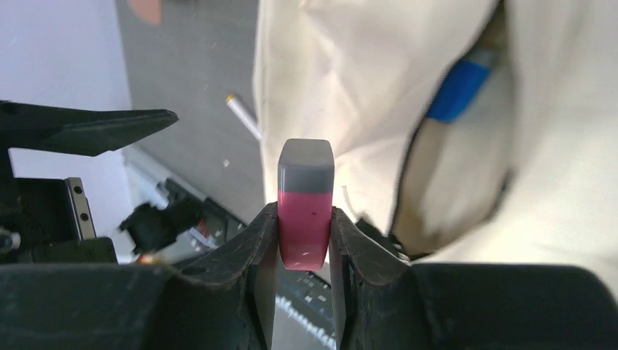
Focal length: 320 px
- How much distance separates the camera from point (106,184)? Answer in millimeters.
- About 813 mm.
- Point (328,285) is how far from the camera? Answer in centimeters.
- About 48.7 cm.
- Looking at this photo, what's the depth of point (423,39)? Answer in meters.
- About 0.213 m.
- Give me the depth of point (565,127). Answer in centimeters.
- About 19.0 cm.
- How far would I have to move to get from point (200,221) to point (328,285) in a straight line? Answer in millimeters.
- About 309 mm.
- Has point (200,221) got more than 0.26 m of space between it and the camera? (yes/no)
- Yes.
